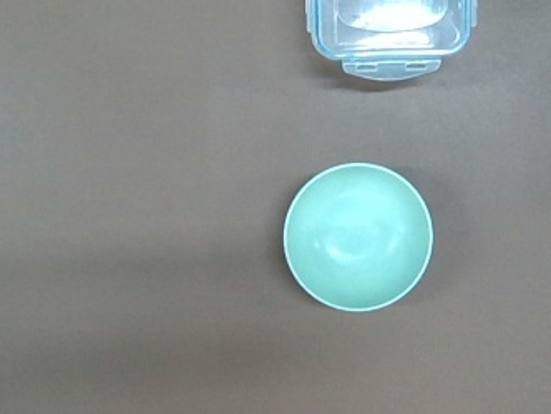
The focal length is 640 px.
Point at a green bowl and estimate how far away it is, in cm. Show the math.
Position in the image: (355, 223)
Opposite edges: (284, 236), (432, 236)
Apparent size = 432 - 284 = 148 px
True size ~ 13.8 cm
Depth = focal length * true size / apparent size = 640 * 13.8 / 148 = 59.7 cm
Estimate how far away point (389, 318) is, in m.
0.637
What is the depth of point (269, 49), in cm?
59.5
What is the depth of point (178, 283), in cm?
63.6
